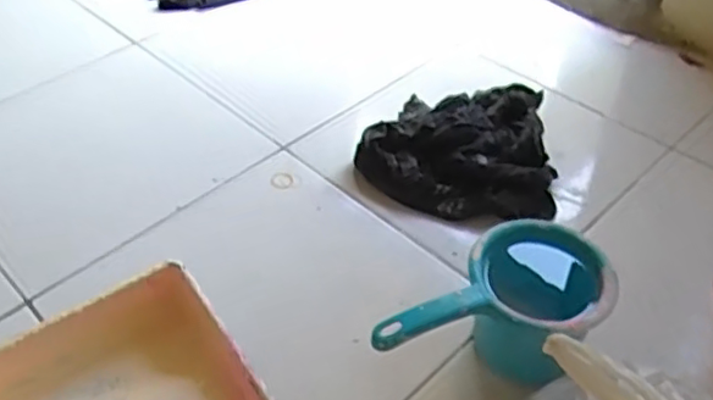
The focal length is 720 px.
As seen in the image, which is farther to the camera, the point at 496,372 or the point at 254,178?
the point at 254,178

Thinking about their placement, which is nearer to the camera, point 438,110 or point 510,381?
point 510,381

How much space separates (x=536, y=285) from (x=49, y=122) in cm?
81.7

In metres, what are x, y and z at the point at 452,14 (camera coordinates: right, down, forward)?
(0.208, -0.404, 1.541)

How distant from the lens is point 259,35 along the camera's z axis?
151.1 centimetres

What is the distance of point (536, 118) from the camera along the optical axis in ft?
3.526

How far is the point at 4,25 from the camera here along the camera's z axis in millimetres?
1211

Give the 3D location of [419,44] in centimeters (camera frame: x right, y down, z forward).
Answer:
(14.0, -34.7, 158.6)

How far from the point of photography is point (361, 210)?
0.985 meters

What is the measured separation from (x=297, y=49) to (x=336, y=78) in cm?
13.3

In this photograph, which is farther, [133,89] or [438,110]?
[133,89]

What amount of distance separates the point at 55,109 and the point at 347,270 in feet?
1.912

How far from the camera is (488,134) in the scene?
3.193 ft

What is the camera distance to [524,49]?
4.807ft

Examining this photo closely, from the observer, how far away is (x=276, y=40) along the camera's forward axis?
5.002 feet

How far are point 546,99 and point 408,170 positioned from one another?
0.952 feet

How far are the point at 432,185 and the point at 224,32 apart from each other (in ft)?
2.313

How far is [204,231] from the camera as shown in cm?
95.0

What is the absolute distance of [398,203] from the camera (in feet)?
3.215

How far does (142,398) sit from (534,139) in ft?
1.988

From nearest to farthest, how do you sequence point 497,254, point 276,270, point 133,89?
point 497,254
point 276,270
point 133,89

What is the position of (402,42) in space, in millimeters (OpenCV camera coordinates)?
(103, -356, 1597)

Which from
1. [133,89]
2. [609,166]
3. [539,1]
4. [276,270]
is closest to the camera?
[276,270]
